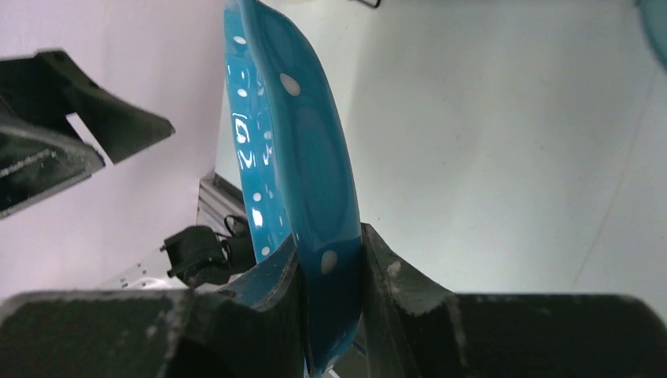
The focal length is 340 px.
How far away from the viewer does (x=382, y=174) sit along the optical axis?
390 mm

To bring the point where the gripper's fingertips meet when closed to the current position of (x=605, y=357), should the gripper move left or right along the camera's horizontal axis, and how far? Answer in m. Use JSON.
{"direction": "right", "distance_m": 0.025}

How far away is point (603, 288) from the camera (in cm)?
24.0

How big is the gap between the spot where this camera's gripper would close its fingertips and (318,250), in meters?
0.05

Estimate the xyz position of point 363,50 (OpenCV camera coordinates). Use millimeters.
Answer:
(33, -170, 409)

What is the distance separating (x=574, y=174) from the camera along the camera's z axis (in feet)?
0.82

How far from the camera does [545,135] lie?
0.868 ft

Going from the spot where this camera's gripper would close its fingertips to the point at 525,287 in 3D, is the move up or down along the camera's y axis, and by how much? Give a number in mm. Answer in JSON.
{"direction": "down", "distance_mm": 64}

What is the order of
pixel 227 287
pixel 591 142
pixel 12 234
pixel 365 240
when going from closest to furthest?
pixel 227 287 < pixel 365 240 < pixel 591 142 < pixel 12 234

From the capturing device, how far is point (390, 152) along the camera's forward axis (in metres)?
0.38

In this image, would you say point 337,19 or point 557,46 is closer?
point 557,46

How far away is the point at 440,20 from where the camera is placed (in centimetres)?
33.0

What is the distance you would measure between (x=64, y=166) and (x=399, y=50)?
0.32 m

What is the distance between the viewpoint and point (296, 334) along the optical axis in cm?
8.9

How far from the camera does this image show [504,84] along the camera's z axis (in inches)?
11.29

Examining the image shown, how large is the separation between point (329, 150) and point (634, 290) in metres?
0.25

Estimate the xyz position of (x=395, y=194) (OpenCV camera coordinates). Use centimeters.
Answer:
(6.6, 0.5, 37.8)

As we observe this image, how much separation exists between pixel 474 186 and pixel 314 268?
0.812 feet

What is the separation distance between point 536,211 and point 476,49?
0.501ft

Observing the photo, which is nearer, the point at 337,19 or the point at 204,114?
the point at 337,19

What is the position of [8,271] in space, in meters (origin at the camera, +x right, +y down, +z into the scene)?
(-0.613, 0.151, 0.627)

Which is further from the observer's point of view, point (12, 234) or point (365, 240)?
point (12, 234)

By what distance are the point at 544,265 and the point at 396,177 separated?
165mm

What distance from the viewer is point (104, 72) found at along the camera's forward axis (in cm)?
63.0

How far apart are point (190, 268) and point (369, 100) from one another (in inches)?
13.21

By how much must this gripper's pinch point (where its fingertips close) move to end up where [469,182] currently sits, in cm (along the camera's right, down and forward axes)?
(12.4, -2.5, 16.3)

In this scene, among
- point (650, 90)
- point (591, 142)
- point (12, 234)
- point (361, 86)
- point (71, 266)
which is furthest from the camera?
point (71, 266)
